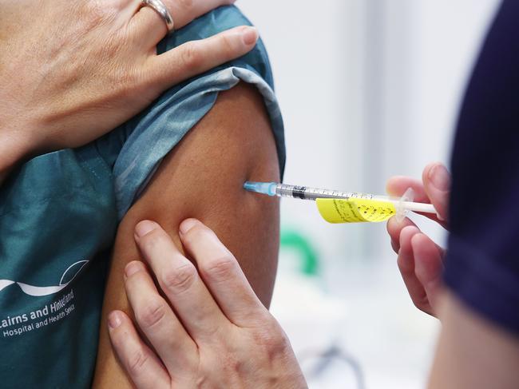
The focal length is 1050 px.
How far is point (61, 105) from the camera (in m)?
0.64
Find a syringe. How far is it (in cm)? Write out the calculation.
Pixel: (331, 194)
Opposite edges: (243, 184), (433, 207)
Size in pixels = sqrt((433 - 243)^2 + (207 - 184)^2) = 191 px
Physical size ≈ 12.3 cm
Distance = focal length * physical size / size in pixels = 1050 * 12.3 / 191 = 67.6 cm
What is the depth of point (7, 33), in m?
0.65
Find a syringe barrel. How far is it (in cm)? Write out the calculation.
Pixel: (313, 192)
Opposite edges: (275, 190), (371, 196)
Size in pixels = sqrt((371 - 275)^2 + (196 - 190)^2) = 96 px
Physical size ≈ 6.3 cm
Distance = focal length * physical size / size in pixels = 1050 * 6.3 / 96 = 68.9 cm
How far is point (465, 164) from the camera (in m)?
0.43
